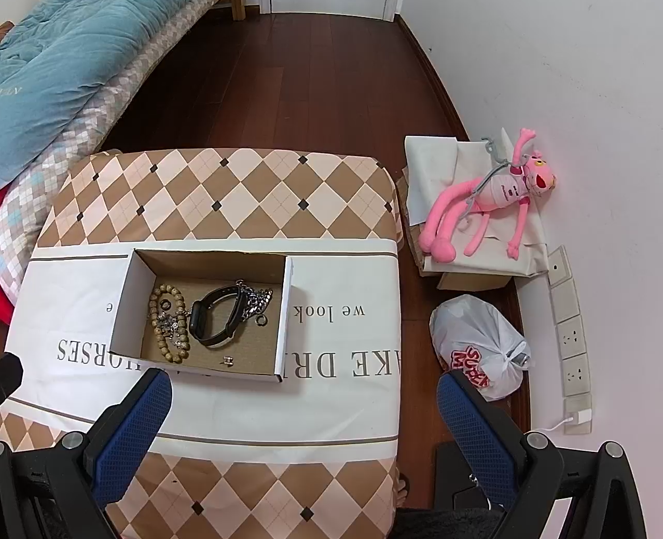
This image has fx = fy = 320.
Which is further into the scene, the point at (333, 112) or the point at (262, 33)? the point at (262, 33)
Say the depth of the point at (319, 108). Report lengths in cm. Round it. 121 cm
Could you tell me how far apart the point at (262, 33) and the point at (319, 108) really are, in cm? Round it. 90 cm
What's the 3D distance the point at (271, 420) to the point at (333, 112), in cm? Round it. 121 cm
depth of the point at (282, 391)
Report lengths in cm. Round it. 33 cm
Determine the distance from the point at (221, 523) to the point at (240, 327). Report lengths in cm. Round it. 24 cm
